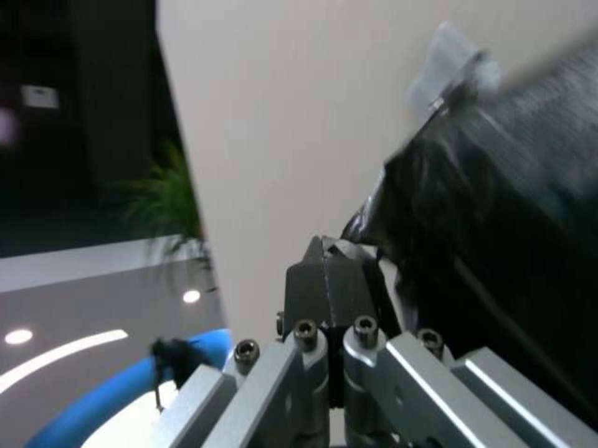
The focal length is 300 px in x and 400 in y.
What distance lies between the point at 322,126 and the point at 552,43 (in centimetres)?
19.1

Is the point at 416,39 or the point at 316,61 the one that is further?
the point at 316,61

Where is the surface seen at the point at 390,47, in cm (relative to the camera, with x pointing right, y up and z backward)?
(6.7, 9.8, -22.1)

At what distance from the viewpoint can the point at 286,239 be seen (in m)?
0.402

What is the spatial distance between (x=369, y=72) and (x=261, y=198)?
254 millimetres

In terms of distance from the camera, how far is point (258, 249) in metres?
0.493

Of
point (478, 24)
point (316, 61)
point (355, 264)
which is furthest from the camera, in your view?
point (316, 61)

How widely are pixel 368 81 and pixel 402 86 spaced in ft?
0.119

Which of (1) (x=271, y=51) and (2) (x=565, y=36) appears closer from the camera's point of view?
(2) (x=565, y=36)

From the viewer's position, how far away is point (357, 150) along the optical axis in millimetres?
262

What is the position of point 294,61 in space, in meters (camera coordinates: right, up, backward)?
(-0.005, 0.140, -0.342)

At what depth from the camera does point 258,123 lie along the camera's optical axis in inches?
17.57

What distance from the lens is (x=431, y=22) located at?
0.628 ft

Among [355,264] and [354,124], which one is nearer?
[355,264]

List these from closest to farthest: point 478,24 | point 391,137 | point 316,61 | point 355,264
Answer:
point 355,264 → point 478,24 → point 391,137 → point 316,61

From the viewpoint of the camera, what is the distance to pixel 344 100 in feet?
0.896

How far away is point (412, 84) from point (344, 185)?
0.095m

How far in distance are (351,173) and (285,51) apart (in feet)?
0.520

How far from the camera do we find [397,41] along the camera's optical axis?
0.707 ft

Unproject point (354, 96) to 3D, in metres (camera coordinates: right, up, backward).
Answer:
(0.048, 0.084, -0.260)

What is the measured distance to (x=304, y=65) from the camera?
324mm

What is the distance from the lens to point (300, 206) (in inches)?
14.14

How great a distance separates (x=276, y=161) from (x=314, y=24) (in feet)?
0.462
